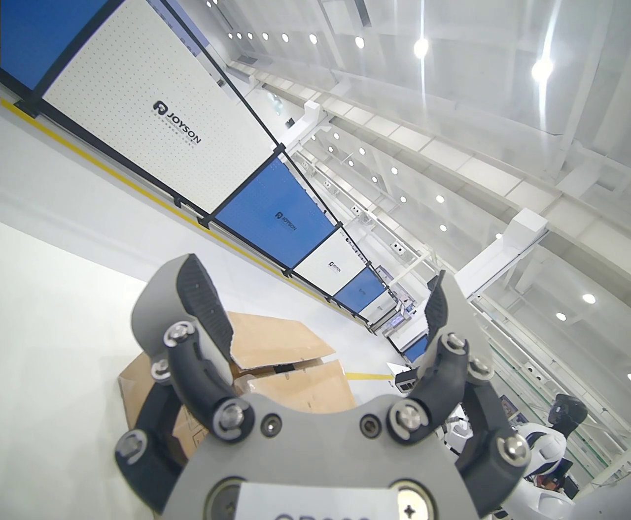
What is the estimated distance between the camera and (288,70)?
6315 mm

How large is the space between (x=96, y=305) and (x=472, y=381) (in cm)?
50.7

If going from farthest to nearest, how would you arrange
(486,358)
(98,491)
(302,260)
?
(302,260) → (98,491) → (486,358)

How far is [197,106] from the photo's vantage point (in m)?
1.807

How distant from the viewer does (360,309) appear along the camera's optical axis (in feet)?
17.831

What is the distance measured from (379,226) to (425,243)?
1.367 metres

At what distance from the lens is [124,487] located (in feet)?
0.776

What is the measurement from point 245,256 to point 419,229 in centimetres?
548.5

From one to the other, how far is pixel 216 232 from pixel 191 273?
2.762 metres

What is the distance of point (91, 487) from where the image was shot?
0.215 meters

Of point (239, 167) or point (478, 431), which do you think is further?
point (239, 167)

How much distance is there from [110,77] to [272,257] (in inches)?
90.26

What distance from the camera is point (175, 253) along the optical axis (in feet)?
5.764

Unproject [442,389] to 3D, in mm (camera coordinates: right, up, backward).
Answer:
(35, -38, -67)

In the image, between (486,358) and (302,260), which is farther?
(302,260)

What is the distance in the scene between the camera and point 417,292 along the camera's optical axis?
6446 mm

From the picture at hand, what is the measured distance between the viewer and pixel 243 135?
210.8cm

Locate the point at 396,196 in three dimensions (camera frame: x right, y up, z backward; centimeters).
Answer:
(216.7, 187.4, -685.0)

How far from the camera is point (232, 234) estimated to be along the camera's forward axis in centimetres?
273.9

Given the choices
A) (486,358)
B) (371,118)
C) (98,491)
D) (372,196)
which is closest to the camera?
(486,358)

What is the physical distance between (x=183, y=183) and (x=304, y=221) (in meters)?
1.454

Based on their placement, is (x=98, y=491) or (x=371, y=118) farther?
(x=371, y=118)

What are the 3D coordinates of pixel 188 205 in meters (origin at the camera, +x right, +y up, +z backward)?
(-1.318, 0.545, -2.289)
